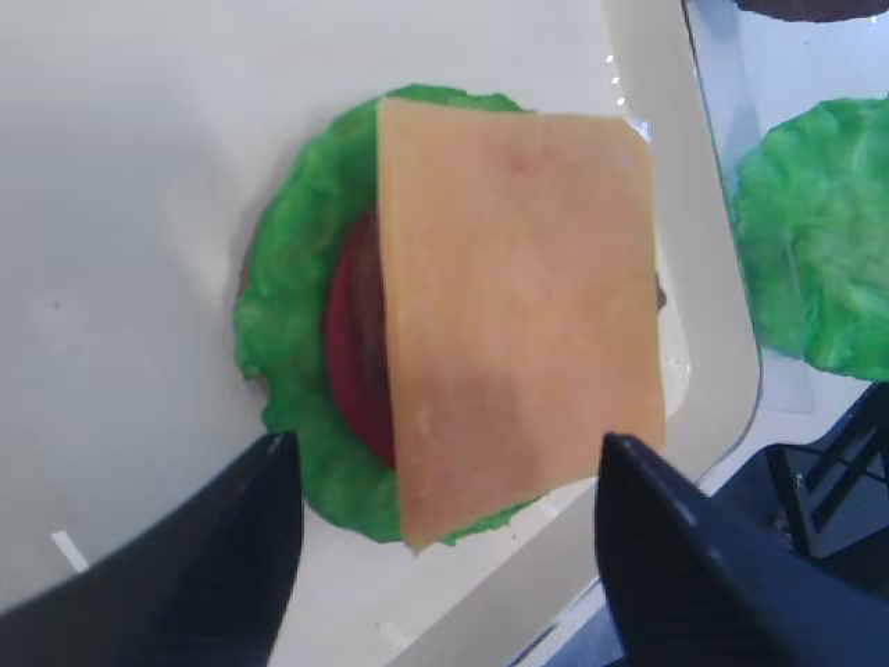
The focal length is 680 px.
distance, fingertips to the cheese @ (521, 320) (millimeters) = 36
